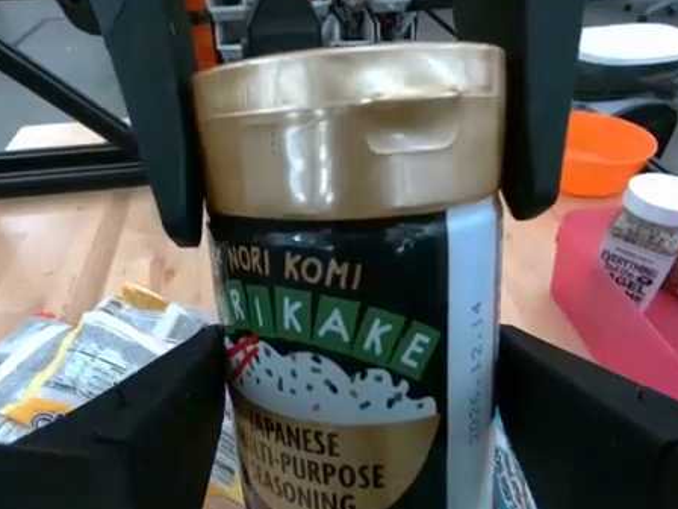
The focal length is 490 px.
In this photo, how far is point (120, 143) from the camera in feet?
1.633

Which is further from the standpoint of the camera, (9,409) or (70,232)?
(70,232)

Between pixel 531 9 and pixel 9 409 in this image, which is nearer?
pixel 531 9

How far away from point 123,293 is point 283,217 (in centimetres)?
28.9

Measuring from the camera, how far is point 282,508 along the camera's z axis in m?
0.087

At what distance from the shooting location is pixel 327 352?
7.6 centimetres

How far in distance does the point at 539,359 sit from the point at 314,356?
4.0 centimetres

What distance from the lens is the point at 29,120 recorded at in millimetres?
2561

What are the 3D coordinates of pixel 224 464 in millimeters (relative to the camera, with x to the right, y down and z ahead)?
(-63, 115, 262)

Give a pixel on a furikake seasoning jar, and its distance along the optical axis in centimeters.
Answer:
[345,335], 7.5 centimeters

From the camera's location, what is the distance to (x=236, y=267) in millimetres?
79

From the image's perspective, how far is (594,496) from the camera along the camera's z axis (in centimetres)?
7.3

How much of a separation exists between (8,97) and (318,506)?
11.440 ft

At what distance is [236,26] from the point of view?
2050mm

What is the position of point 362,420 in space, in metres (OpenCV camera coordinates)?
(0.004, 0.027, 0.079)

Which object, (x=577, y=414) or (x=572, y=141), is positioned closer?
(x=577, y=414)

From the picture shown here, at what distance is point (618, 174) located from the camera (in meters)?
0.488

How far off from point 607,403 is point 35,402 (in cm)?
28.8
